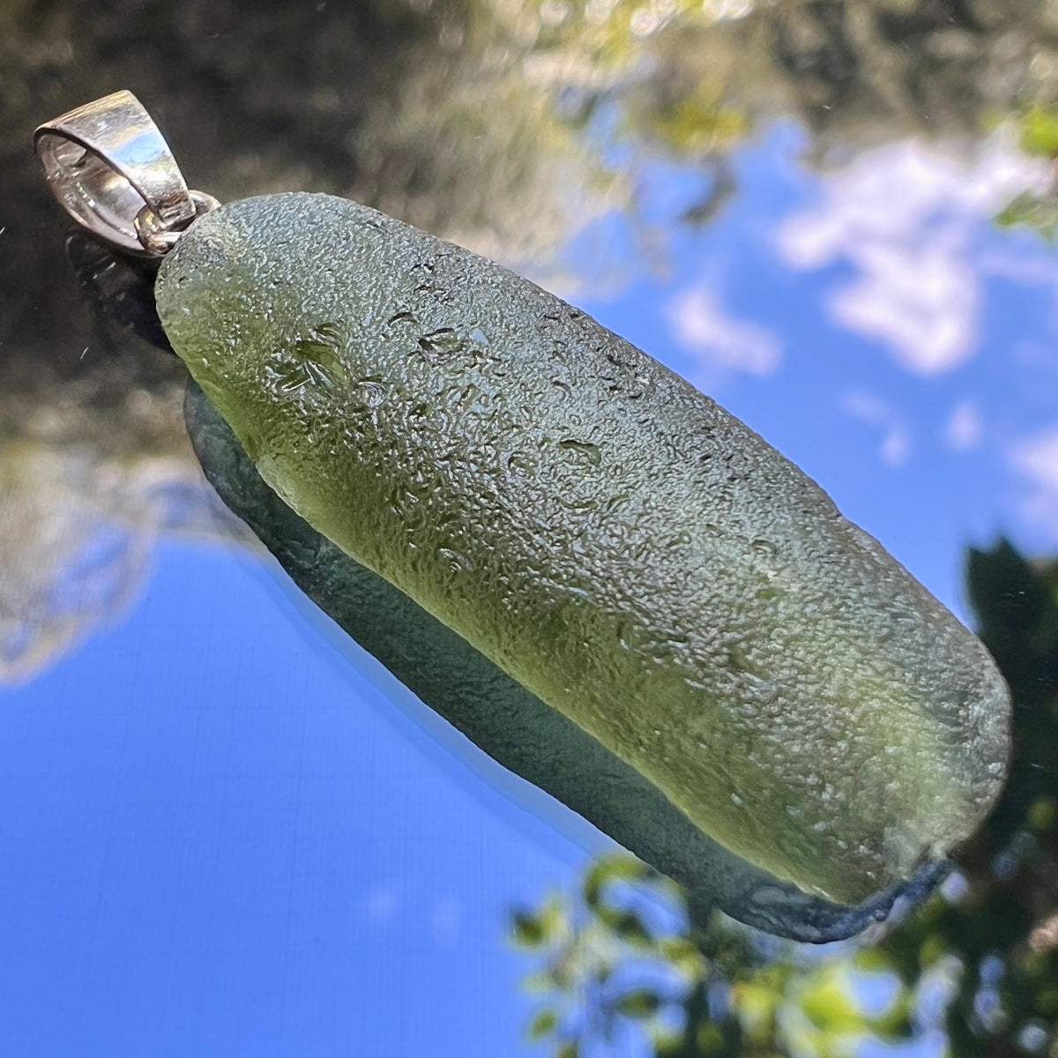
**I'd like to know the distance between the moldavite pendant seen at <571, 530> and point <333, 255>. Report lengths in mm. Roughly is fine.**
around 13 millimeters

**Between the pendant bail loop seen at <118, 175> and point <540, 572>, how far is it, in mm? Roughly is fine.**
around 26 millimeters

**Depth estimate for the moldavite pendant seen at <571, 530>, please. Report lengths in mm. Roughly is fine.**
around 48 millimeters

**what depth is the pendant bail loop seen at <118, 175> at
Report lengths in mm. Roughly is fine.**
around 61 millimeters

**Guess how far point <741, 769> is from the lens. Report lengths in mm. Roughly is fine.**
around 46 millimeters

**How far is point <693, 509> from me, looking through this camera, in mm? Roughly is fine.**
around 47 millimeters

